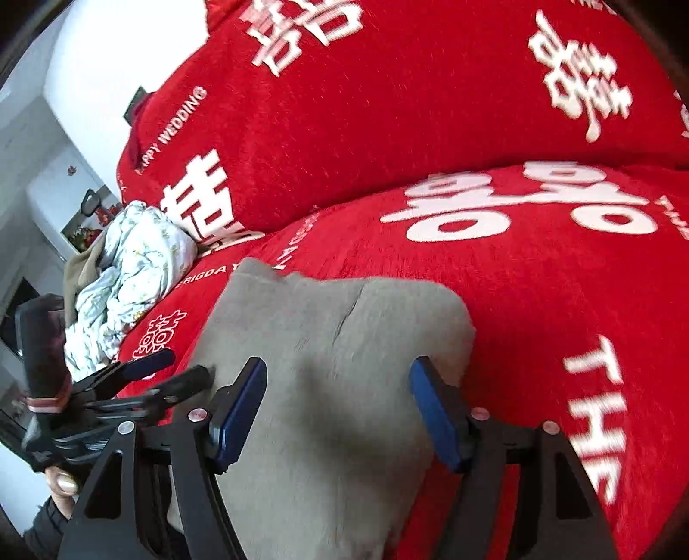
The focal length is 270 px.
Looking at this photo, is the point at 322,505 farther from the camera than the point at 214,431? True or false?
true
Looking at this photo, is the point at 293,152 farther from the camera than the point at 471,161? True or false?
true
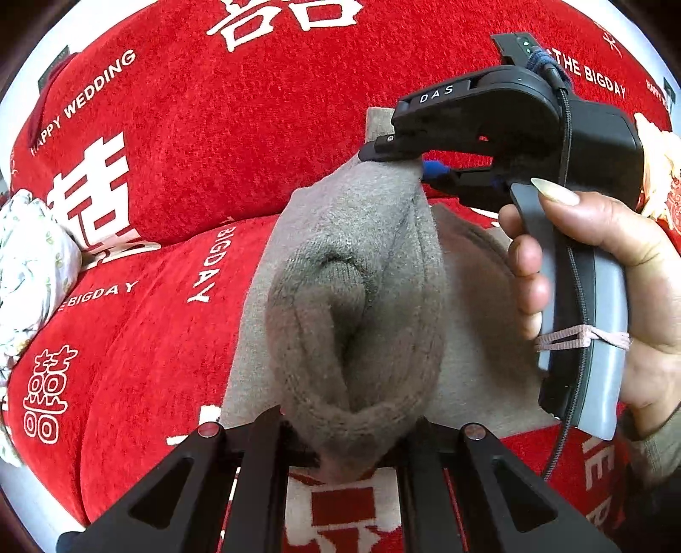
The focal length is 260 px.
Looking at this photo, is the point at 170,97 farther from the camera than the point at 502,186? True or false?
true
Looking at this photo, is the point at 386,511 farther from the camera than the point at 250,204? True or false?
false
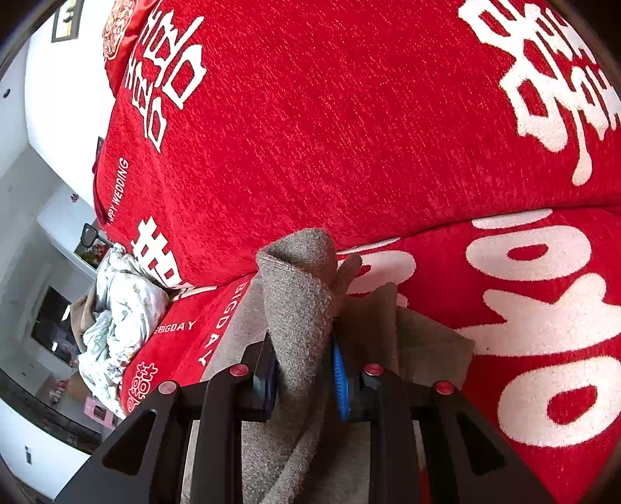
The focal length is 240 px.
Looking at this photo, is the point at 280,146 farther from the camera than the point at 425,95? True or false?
true
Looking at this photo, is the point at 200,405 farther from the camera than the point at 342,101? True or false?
false
